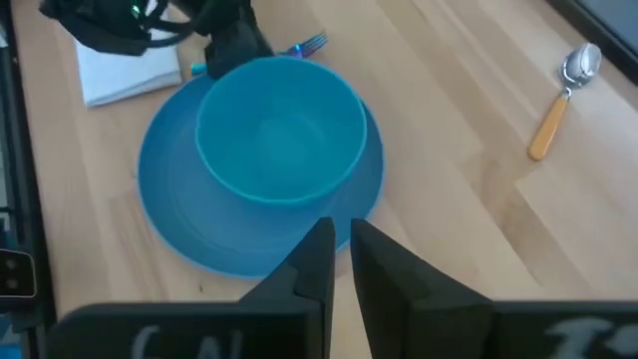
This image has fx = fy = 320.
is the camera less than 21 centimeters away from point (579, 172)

no

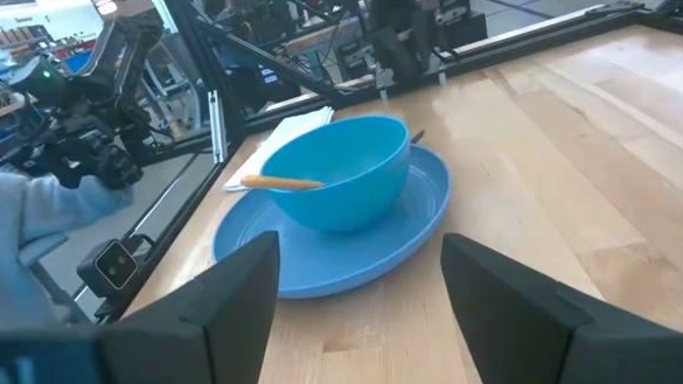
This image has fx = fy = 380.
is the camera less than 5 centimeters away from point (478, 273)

no

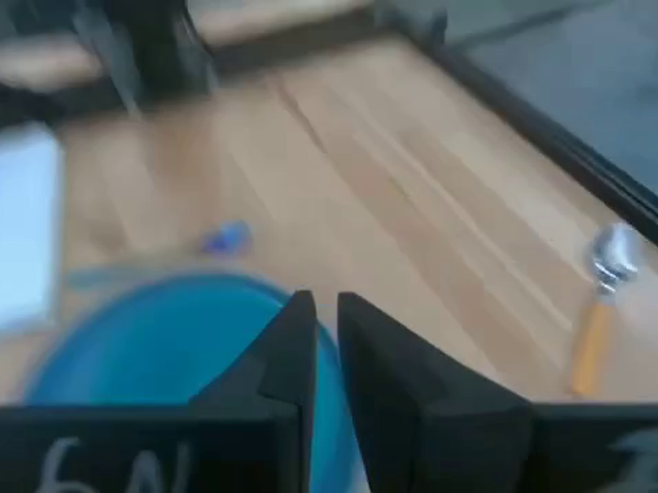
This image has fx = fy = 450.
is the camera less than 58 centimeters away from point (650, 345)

yes

